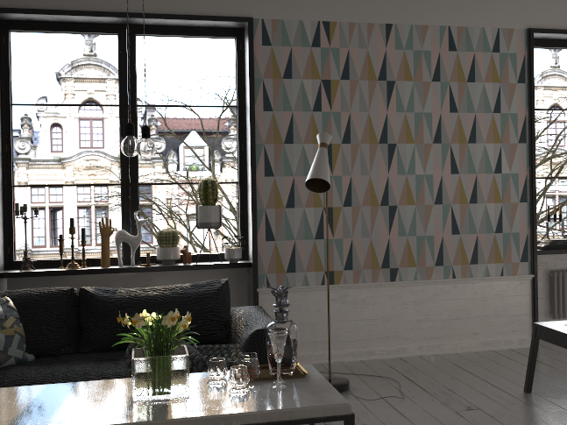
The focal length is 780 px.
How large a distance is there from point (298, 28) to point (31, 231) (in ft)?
104

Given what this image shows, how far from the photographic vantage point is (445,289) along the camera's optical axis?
6.14 m

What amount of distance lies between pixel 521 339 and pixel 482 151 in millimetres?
1581

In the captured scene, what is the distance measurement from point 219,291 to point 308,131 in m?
1.71

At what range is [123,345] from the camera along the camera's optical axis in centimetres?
460

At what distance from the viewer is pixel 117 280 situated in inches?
235

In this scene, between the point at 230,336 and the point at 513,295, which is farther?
the point at 513,295

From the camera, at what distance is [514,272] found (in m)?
6.25

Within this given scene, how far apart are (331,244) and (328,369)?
3.10 feet

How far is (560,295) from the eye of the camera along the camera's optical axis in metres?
6.52

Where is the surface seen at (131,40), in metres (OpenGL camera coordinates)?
(-1.12, 1.28, -5.87)

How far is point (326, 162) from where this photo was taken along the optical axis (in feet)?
16.2

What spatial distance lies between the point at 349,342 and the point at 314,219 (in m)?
0.99

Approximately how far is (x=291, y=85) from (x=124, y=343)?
237cm

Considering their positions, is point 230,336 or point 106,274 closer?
point 230,336

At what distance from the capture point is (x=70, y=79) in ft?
116

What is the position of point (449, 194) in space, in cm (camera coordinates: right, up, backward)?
(133, 14, -613)

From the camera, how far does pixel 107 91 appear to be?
117 ft

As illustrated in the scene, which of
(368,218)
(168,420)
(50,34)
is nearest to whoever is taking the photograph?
(168,420)

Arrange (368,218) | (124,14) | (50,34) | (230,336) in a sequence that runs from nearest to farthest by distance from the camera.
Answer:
(230,336), (124,14), (368,218), (50,34)

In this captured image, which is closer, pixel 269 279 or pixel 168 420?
pixel 168 420

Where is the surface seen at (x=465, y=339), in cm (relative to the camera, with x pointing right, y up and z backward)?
(147, -103, -618)

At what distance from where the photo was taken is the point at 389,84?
6.02 meters
